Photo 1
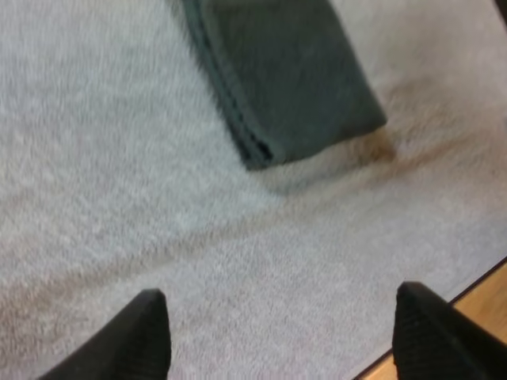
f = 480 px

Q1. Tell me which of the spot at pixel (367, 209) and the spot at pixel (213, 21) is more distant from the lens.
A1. the spot at pixel (367, 209)

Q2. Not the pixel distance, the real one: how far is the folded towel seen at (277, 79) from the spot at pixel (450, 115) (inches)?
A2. around 8.4 in

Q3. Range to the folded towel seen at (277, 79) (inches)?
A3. around 14.8 in

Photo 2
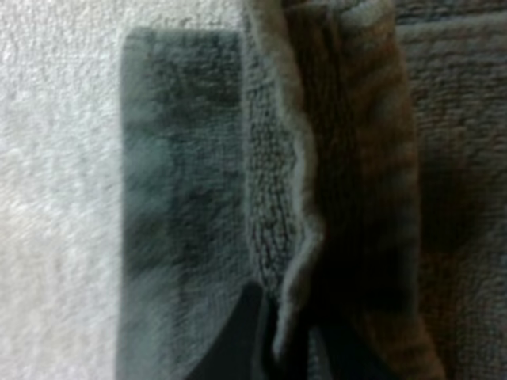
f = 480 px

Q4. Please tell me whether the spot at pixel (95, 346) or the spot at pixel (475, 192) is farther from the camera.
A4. the spot at pixel (95, 346)

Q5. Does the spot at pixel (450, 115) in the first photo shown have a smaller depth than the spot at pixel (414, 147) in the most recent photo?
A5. no

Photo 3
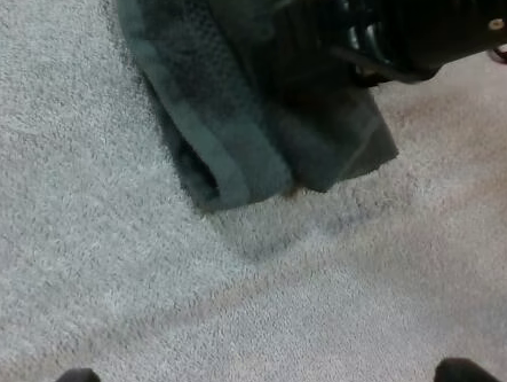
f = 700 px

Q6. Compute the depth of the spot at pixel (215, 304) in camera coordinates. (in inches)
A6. around 14.4 in

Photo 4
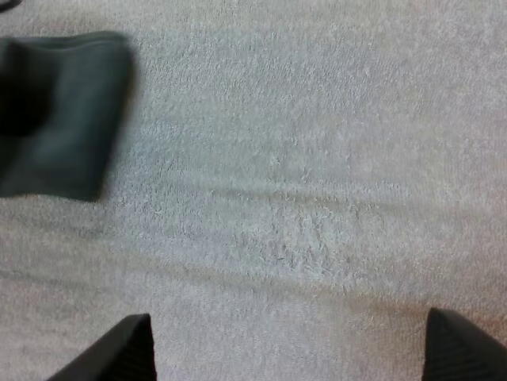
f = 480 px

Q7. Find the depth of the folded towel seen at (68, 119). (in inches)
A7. around 18.2 in

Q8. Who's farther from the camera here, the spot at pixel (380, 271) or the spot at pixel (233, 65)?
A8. the spot at pixel (233, 65)

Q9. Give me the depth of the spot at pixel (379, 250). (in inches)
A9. around 14.6 in

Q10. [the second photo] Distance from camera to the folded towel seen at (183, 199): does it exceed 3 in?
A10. yes

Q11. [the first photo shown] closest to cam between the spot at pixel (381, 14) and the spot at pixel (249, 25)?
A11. the spot at pixel (249, 25)

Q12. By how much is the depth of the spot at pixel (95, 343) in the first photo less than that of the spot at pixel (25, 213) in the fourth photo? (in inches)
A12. 15.1 in

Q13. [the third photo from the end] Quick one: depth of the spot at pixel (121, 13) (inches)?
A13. around 5.8 in

